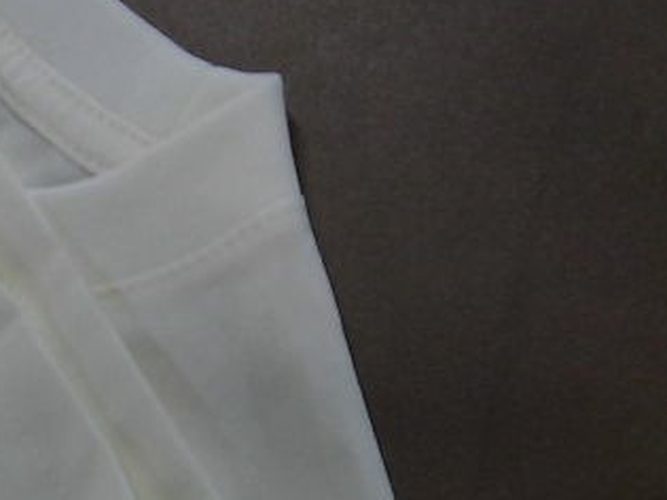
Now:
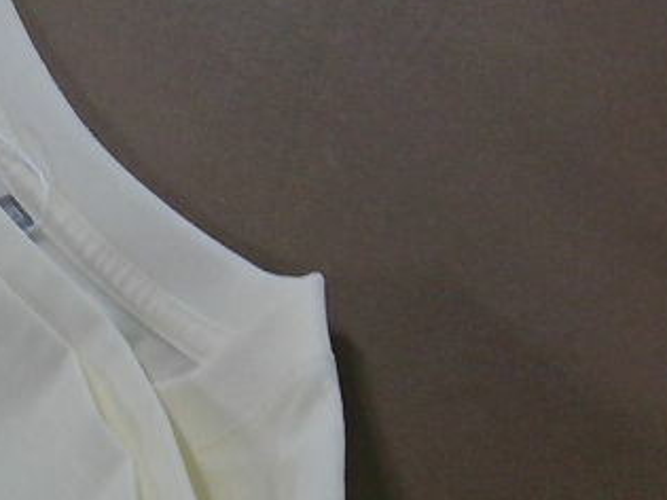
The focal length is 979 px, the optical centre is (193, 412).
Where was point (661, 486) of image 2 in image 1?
out of view
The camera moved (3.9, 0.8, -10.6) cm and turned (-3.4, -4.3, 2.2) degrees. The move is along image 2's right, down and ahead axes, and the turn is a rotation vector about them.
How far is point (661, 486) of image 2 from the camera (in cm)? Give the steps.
In image 1: out of view, so can't triangulate
Depth ~ 22.3 cm
